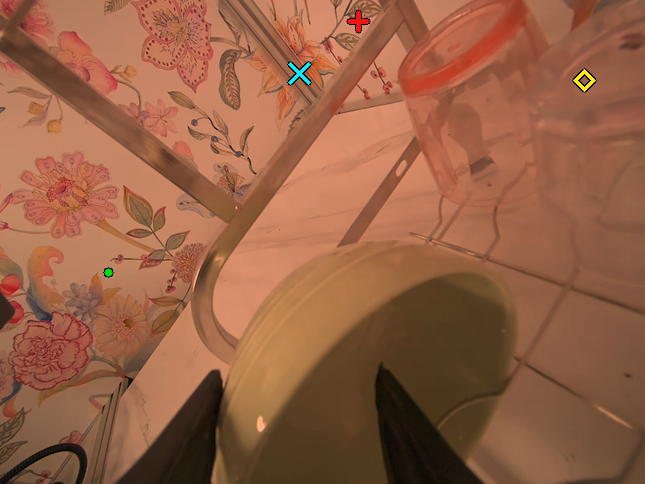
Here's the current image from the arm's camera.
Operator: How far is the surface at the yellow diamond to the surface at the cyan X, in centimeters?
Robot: 57.8
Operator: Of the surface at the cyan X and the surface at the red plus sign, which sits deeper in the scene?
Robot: surface at the cyan X
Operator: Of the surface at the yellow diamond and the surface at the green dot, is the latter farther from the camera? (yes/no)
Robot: yes
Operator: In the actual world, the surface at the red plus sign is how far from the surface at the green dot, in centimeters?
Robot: 62.7
